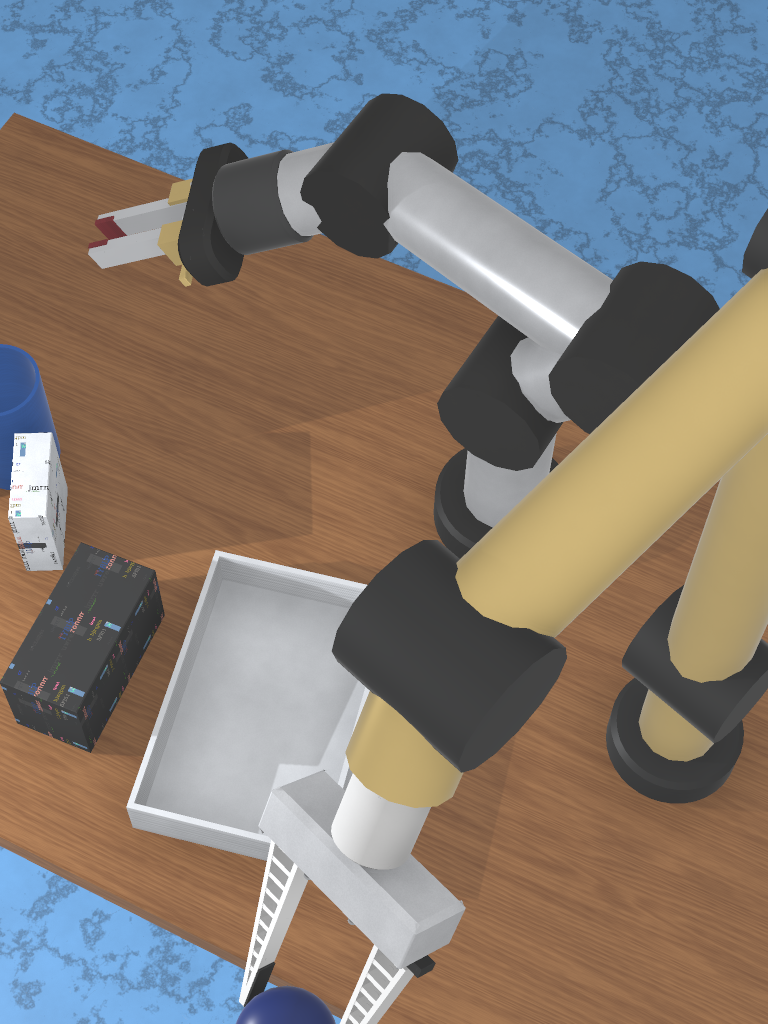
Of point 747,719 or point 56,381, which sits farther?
point 56,381

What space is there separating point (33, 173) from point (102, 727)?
0.556m

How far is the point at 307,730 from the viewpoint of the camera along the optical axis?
4.216 ft

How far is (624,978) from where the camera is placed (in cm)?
119.7

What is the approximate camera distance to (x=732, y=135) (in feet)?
8.127

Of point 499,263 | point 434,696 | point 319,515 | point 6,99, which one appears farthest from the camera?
point 6,99

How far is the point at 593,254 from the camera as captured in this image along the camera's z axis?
2.363 m

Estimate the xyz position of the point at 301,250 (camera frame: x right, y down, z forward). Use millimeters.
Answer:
(-73, -231, 1521)

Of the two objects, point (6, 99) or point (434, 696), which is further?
point (6, 99)

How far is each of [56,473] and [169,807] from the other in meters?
0.277

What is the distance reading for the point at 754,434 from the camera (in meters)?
0.780

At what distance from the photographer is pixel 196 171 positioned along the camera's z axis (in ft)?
4.403

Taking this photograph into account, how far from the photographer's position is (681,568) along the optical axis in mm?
1363

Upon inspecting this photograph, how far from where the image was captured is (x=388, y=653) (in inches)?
30.49

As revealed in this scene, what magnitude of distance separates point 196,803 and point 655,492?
59.1 centimetres

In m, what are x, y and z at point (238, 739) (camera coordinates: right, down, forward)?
(-0.108, 0.169, 1.281)

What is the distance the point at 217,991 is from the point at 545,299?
1.004 meters
